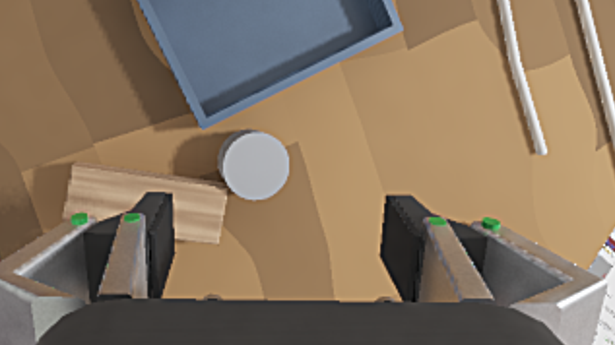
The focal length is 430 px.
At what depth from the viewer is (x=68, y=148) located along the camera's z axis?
209 millimetres

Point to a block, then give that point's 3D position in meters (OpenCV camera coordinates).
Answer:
(129,187), at (-0.091, 0.006, 0.208)

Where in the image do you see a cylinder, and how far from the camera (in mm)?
(253, 163), 222 mm

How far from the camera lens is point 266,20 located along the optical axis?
22.8 cm

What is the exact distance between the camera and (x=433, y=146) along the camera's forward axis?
0.281m

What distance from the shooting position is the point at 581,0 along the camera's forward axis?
0.292 meters

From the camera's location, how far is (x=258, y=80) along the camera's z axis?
233 mm

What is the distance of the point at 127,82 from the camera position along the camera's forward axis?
0.212m

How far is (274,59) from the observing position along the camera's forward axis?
0.234 meters
